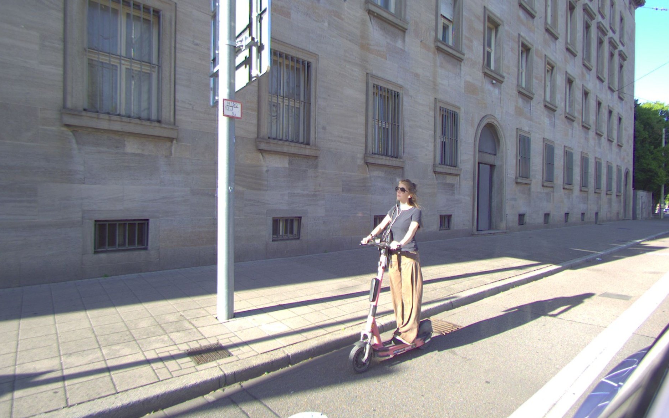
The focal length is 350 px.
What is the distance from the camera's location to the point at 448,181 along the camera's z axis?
12602 mm

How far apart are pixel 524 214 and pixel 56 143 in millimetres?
18030

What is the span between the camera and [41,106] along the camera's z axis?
205 inches

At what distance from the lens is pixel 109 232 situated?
5.98 m

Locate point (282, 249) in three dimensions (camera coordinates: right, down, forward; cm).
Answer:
(-119, 88, 804)

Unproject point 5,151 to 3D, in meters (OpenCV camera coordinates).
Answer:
(-4.70, -0.80, 4.97)

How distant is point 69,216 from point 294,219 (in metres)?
4.30

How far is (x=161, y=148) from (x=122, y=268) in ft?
6.89

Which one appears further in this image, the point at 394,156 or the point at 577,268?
the point at 394,156

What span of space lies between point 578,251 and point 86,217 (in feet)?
40.8

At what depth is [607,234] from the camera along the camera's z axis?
1644 cm

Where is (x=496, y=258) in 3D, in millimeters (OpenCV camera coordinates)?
(4076, 1192, 8986)

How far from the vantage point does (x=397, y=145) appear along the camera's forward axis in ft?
35.3

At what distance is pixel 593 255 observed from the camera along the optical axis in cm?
1033

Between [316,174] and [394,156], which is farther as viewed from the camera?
[394,156]

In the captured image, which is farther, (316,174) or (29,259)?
(316,174)

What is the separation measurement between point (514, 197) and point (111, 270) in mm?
15775

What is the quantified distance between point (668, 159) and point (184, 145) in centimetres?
5318

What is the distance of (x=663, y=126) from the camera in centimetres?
4226

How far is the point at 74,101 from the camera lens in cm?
545

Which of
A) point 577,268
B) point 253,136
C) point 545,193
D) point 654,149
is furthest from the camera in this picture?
point 654,149

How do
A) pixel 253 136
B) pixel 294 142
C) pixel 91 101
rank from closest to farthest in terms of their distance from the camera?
1. pixel 91 101
2. pixel 253 136
3. pixel 294 142

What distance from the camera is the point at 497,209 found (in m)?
15.7
